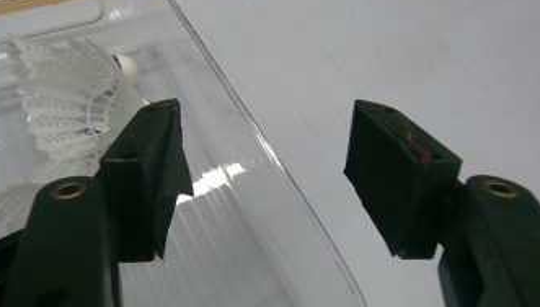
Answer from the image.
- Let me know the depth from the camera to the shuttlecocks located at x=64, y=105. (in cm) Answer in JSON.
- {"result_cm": 20.1}
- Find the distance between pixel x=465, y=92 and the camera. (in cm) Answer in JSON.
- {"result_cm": 33.6}
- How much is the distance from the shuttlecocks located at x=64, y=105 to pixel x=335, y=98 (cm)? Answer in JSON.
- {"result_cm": 20.4}
